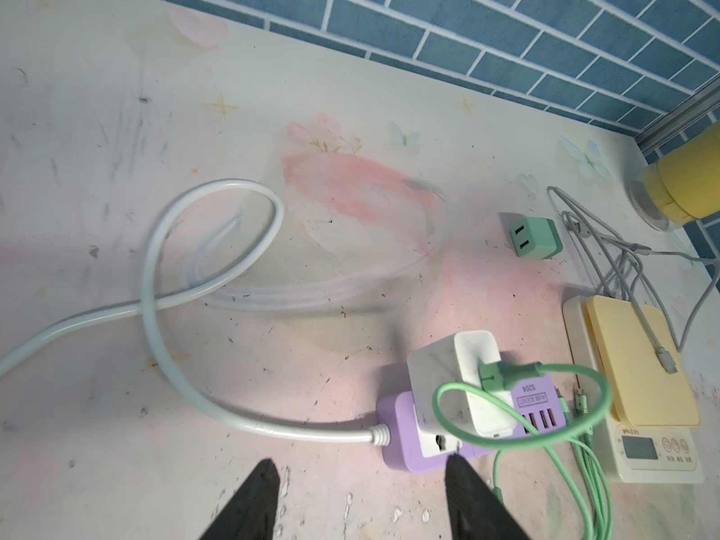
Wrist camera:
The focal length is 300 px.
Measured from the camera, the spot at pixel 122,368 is 178 millimeters away.
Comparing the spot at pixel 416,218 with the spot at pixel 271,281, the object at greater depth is the spot at pixel 416,218.
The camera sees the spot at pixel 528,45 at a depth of 427 millimeters.
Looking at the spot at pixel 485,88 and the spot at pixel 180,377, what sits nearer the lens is the spot at pixel 180,377.
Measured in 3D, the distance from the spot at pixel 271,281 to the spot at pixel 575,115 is 612 millimeters.
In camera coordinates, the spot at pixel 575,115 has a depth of 553 millimeters.
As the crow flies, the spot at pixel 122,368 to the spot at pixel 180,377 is 32 millimeters.
